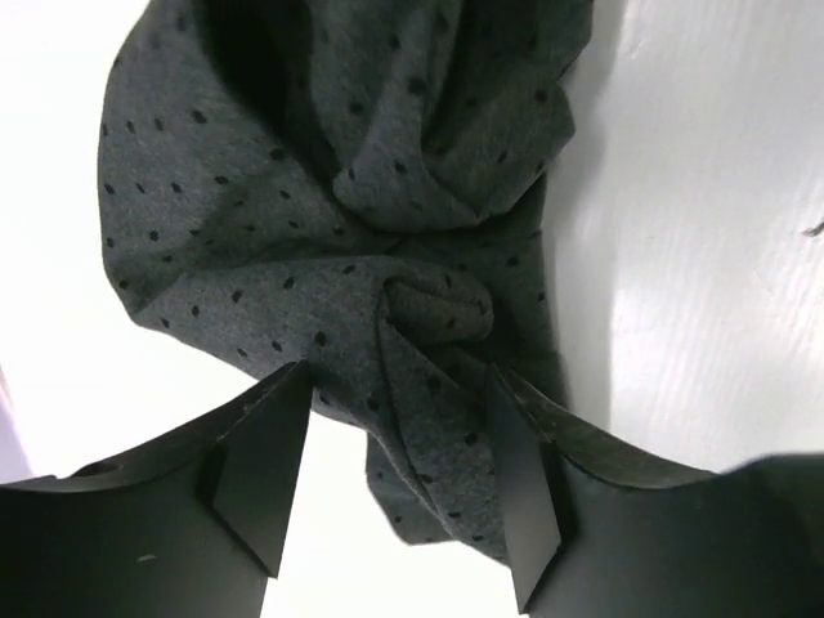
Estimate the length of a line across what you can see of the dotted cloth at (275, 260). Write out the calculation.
Actual span: about 17.6 cm
Endpoints: (103, 247), (544, 281)
Span in the image = sqrt((544 - 103)^2 + (281 - 247)^2) = 442 px
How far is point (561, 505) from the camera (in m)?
0.071
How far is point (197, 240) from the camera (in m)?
0.186
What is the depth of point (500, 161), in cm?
16.0
